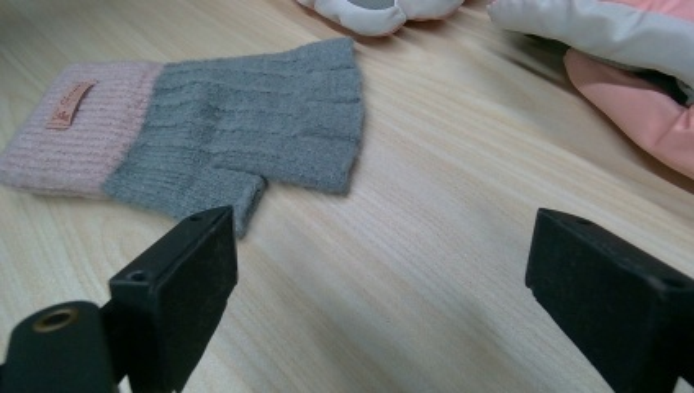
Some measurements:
Question: Guess how far the point at (89,352) is from the lens. A rough figure will do.
Answer: 5 centimeters

Question: In the actual world, the point at (49,120) is how far from the point at (203,231)? A rough figure will do.
Answer: 14 centimeters

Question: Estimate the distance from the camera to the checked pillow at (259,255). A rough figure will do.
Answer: I can't spot any checked pillow.

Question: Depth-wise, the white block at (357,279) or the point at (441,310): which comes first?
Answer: I don't see any white block in this image.

